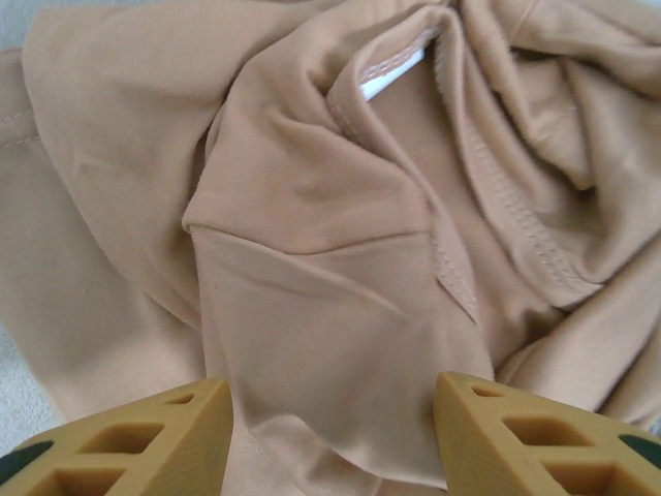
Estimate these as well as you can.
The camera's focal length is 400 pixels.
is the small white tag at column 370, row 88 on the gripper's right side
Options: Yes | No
Yes
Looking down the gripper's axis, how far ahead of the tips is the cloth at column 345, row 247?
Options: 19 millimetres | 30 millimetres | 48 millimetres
19 millimetres
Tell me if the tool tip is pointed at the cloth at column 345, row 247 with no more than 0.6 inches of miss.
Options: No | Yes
No
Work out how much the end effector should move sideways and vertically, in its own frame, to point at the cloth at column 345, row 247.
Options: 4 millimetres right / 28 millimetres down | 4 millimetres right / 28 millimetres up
4 millimetres right / 28 millimetres up
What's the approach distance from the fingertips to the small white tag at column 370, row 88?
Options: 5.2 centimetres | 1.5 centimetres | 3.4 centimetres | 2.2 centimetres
5.2 centimetres
